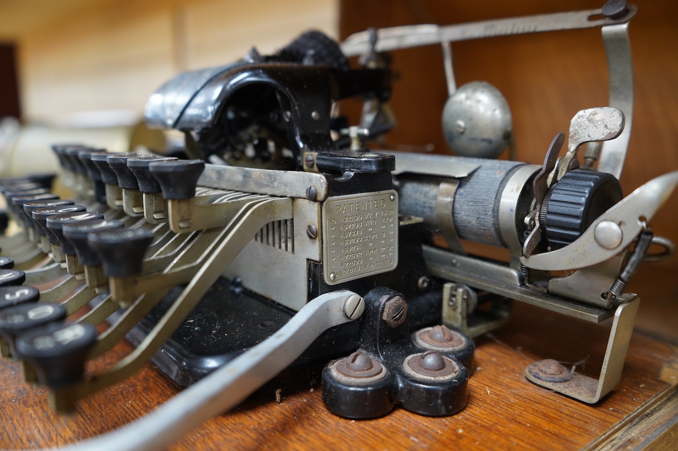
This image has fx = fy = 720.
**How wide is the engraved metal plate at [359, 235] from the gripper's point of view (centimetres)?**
Approx. 3.3 centimetres.

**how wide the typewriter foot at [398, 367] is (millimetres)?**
Approx. 56 millimetres.

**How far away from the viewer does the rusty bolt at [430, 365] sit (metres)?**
Approx. 0.267 metres.

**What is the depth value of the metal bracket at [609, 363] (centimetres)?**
Approx. 26.9 centimetres.

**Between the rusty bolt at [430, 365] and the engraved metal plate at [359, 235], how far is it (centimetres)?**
Approx. 5.8 centimetres.

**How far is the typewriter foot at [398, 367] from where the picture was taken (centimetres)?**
Approx. 27.3 centimetres.

